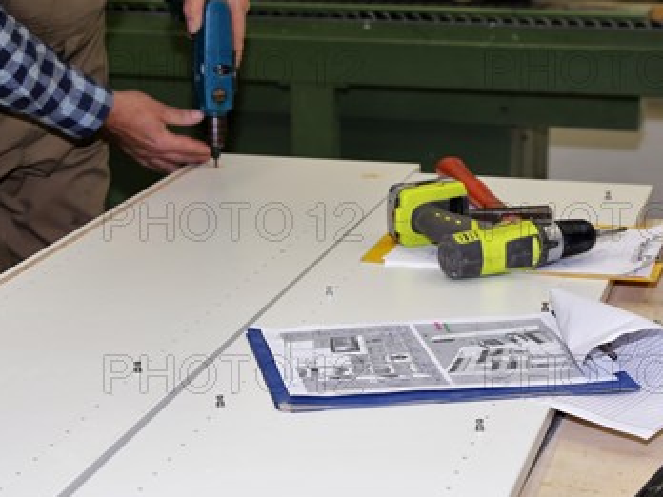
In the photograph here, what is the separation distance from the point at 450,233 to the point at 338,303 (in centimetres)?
23

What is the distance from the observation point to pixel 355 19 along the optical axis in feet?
9.44

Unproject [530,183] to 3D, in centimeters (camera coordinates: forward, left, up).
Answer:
(230, -32, 10)

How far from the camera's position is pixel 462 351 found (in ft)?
5.25

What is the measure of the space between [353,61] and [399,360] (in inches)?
54.8

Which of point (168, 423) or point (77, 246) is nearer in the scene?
point (168, 423)

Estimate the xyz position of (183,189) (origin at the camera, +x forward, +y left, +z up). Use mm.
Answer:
(2293, 237, 95)

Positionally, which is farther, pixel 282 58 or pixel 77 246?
pixel 282 58

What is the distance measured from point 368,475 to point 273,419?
0.16 m

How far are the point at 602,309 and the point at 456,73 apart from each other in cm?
133

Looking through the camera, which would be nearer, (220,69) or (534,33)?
(220,69)

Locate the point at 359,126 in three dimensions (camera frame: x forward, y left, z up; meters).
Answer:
(3.09, -0.06, 0.26)

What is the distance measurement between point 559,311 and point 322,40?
1368 millimetres

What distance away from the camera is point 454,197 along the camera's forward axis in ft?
6.61

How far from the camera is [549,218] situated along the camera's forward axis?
6.58 ft

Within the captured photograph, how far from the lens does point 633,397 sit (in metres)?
1.50

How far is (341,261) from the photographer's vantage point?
6.42ft

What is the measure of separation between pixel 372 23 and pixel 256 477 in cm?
168

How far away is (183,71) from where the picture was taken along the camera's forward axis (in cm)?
297

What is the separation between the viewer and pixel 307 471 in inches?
52.7

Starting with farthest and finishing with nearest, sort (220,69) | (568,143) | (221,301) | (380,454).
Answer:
(568,143) > (220,69) > (221,301) > (380,454)

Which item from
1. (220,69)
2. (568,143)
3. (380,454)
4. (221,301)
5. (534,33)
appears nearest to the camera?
(380,454)

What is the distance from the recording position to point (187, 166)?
242cm
